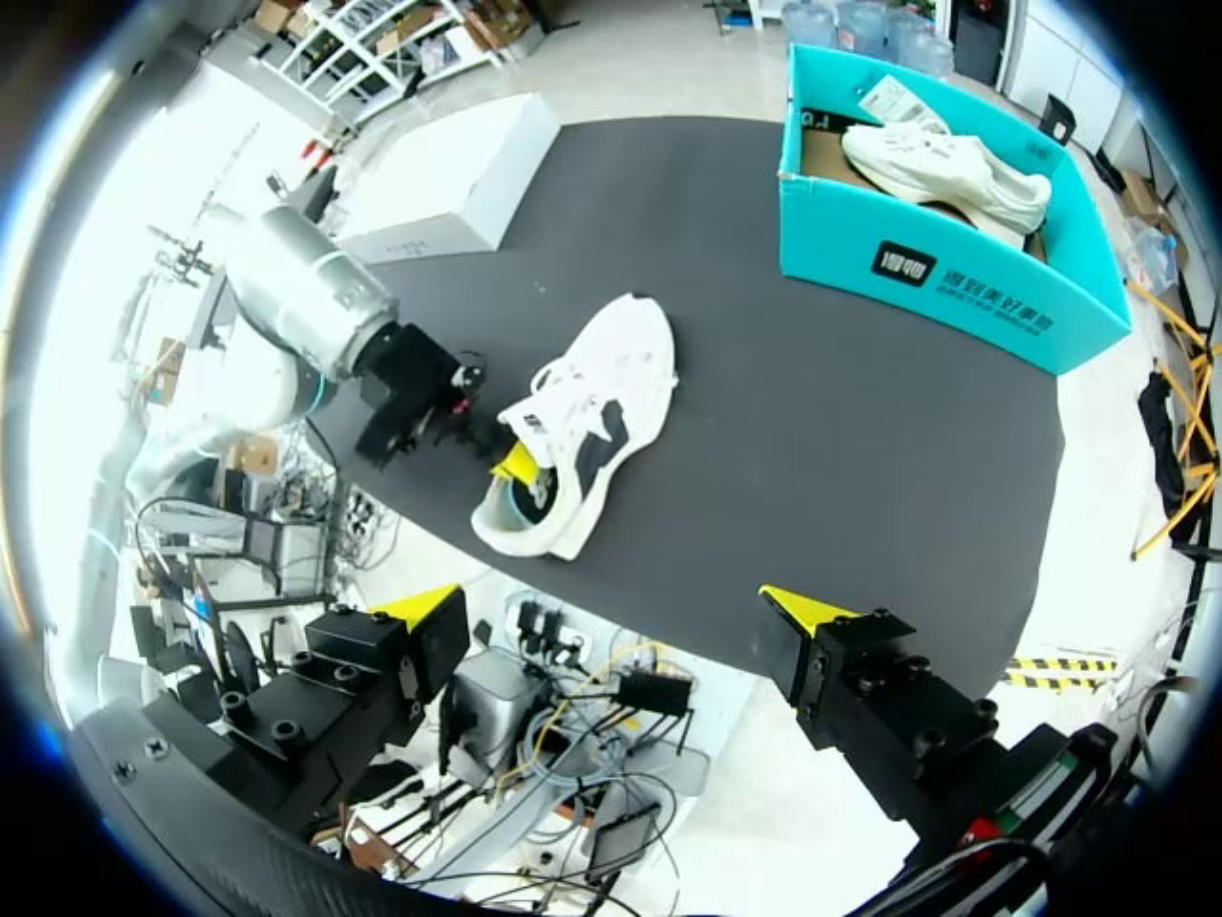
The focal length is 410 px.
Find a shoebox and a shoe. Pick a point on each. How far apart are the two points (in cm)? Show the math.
Shoebox: pixel (447, 186), depth ≈ 46.5 cm
Shoe: pixel (596, 405), depth ≈ 36.0 cm
Gap across the image ≈ 41.7 cm
Depth gap = 46.5 - 36.0 = 10.5 cm
Distance = sqrt(gap across the image^2 + depth gap^2) = sqrt(41.7^2 + 10.5^2) = 43.0 cm
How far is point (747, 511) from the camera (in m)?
0.37
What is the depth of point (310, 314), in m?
0.25
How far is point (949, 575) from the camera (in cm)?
28.9
